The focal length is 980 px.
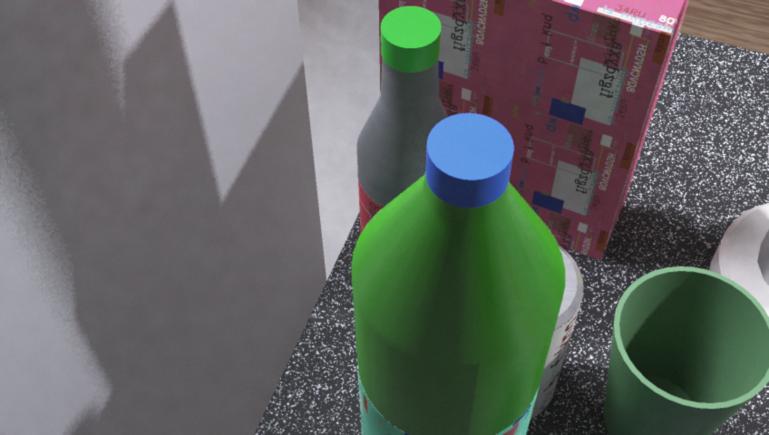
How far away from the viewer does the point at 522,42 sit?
55.5 centimetres

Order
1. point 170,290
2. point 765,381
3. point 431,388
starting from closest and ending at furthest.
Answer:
1. point 431,388
2. point 765,381
3. point 170,290

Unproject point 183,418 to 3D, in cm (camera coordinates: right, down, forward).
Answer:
(-20.2, 20.2, 98.4)

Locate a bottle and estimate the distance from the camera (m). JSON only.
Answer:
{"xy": [455, 294], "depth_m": 0.362}

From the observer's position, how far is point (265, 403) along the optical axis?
1255mm

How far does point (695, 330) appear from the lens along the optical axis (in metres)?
0.580

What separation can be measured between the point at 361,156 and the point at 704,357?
0.788 feet

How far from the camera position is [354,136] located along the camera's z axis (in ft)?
5.182

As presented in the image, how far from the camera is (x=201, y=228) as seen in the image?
2.921 feet

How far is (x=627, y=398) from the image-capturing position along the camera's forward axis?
53.9 centimetres

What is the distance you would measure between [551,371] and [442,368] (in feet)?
0.651

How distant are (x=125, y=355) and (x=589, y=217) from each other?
1.325 ft

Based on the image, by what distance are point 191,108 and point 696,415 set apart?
0.473m

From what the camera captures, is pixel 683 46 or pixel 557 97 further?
pixel 683 46

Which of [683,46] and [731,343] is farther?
[683,46]

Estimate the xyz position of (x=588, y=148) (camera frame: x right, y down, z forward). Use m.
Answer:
(0.125, -0.043, 0.599)

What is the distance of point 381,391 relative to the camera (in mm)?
427

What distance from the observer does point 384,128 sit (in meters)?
0.530
